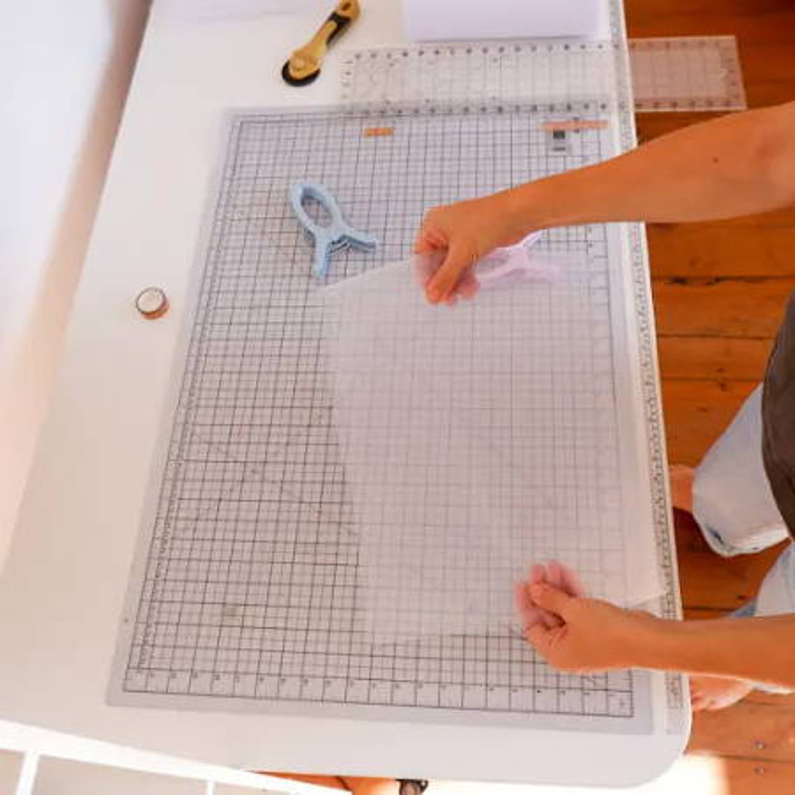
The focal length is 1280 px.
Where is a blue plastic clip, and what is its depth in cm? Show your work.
Position in the image: (327, 232)
Edge pixels: (297, 182), (340, 248)
Apparent span = sqrt((340 - 297)^2 + (248 - 182)^2) = 79 px
Physical span: about 10.8 cm
Depth = focal length * physical span / apparent span = 1280 * 10.8 / 79 = 175.0 cm
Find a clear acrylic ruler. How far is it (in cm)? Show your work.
Position in the image: (552, 71)
Edge pixels: (343, 75), (739, 71)
Apparent span = sqrt((739 - 343)^2 + (75 - 71)^2) = 396 px
Physical span: about 58.8 cm
Depth = focal length * physical span / apparent span = 1280 * 58.8 / 396 = 190.1 cm
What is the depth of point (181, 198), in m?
1.84
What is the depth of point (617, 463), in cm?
162.2
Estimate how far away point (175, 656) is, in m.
1.58
